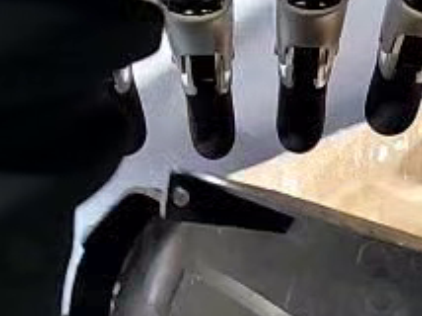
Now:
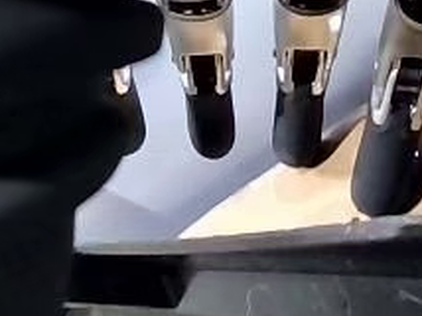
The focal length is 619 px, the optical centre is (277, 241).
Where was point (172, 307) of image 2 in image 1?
[280, 232]
